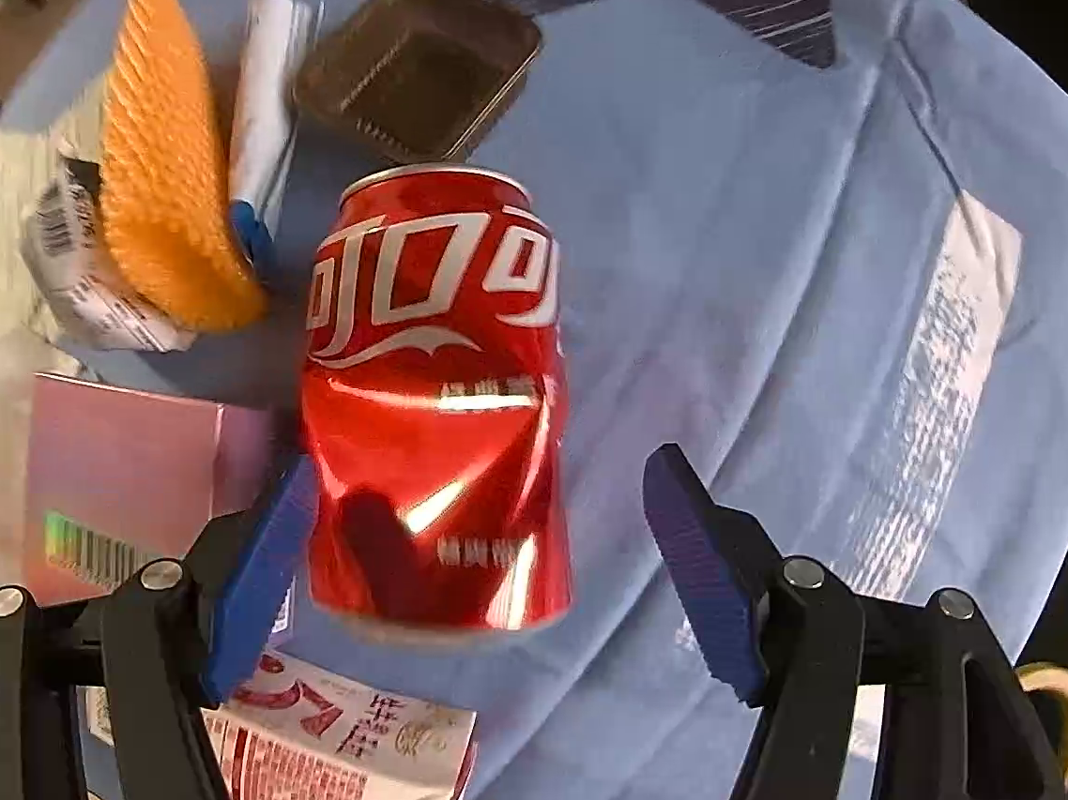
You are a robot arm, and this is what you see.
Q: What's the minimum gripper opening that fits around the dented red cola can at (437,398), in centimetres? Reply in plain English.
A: The real width of the dented red cola can at (437,398) is roughly 6.0 cm.
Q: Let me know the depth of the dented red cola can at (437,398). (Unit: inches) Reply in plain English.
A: In camera coordinates, the dented red cola can at (437,398) has a depth of 4.6 in.
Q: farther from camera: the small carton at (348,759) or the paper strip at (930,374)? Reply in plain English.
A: Of the small carton at (348,759) and the paper strip at (930,374), the more remote from the camera is the paper strip.
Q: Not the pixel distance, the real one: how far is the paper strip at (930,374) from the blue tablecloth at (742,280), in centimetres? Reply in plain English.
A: The vector from the paper strip at (930,374) to the blue tablecloth at (742,280) has a length of 8.0 cm.
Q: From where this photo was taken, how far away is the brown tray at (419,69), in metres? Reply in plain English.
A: From the lens, the brown tray at (419,69) is about 0.177 m away.
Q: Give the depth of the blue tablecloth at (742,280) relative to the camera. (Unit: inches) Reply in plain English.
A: Along the camera's viewing axis, the blue tablecloth at (742,280) is 6.7 in out.
